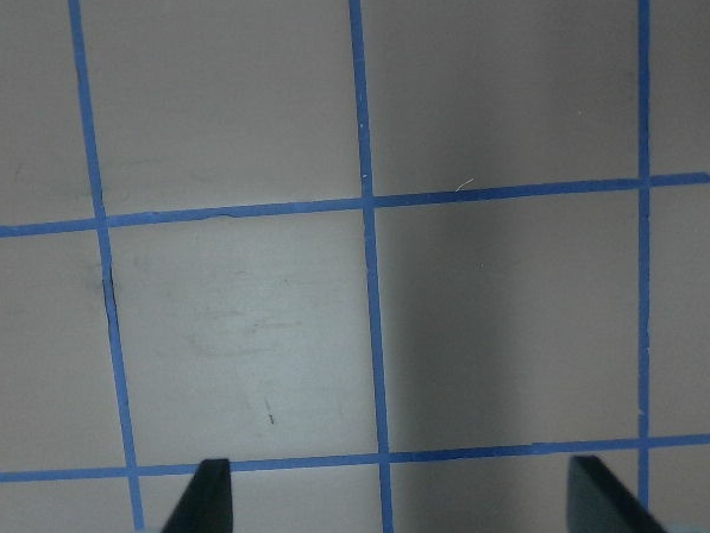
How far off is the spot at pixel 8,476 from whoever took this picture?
52.7 cm
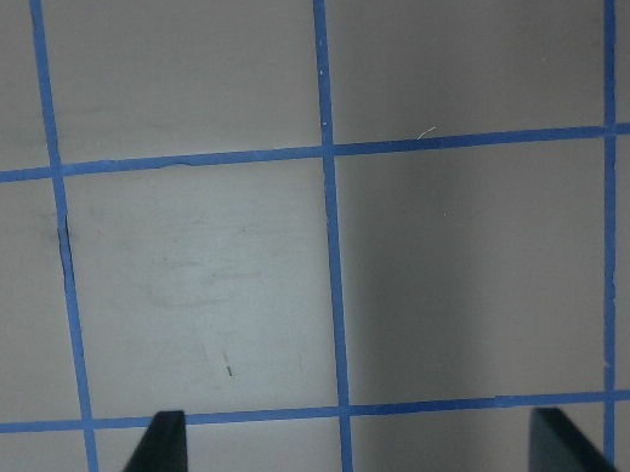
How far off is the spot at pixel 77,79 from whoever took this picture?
47.9 cm
